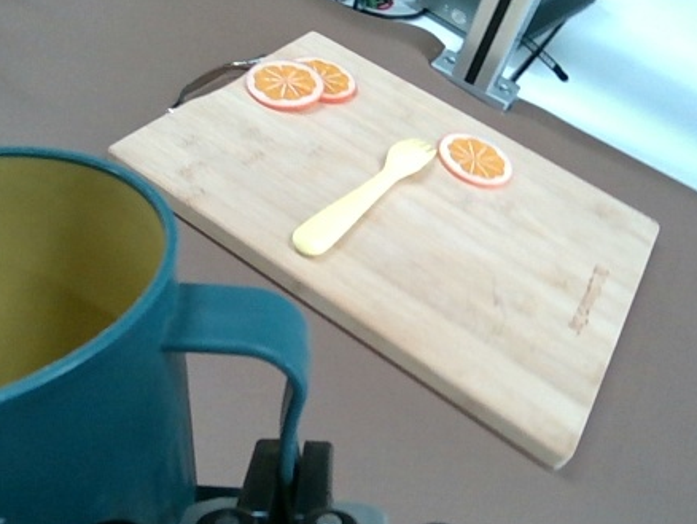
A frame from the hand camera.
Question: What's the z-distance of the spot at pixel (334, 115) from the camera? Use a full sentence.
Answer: The camera is separated from the spot at pixel (334, 115) by 18.4 in.

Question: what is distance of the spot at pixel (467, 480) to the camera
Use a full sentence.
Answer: Looking through the camera, the spot at pixel (467, 480) is about 12.6 in away.

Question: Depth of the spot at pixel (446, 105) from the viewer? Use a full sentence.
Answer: The range from the camera to the spot at pixel (446, 105) is 20.2 in.

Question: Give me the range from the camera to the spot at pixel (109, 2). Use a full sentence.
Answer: The estimated depth of the spot at pixel (109, 2) from the camera is 20.7 in.

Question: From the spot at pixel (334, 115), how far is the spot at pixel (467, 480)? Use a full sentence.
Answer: The distance of the spot at pixel (334, 115) from the spot at pixel (467, 480) is about 11.0 in.

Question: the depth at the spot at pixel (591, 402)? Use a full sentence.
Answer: The spot at pixel (591, 402) appears at a camera distance of 13.8 in.

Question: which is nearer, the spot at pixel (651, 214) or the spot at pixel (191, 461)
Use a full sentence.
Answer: Of the spot at pixel (191, 461) and the spot at pixel (651, 214), the one nearer the lens is the spot at pixel (191, 461).

